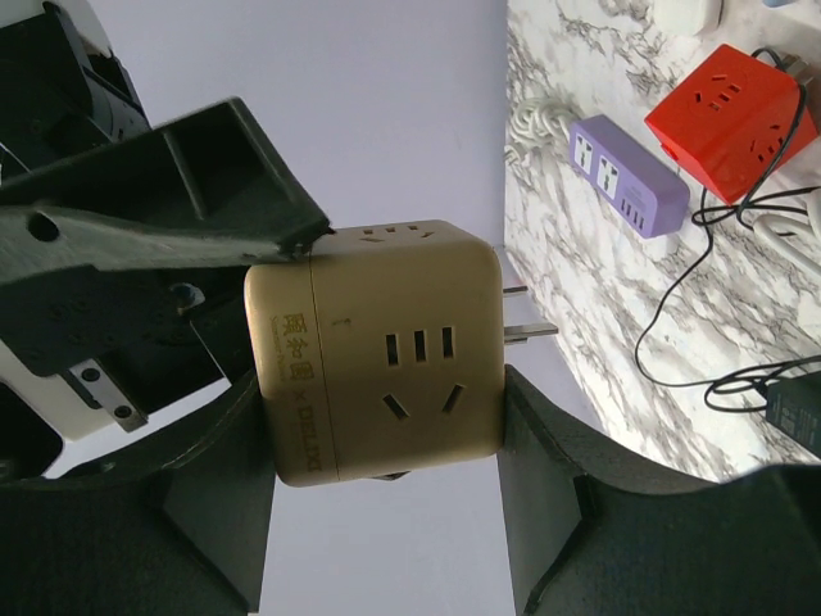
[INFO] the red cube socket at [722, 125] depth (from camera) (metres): 0.281
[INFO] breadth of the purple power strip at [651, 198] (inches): 2.2
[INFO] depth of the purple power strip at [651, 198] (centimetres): 42.9
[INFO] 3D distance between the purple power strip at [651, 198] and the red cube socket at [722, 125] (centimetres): 15.1
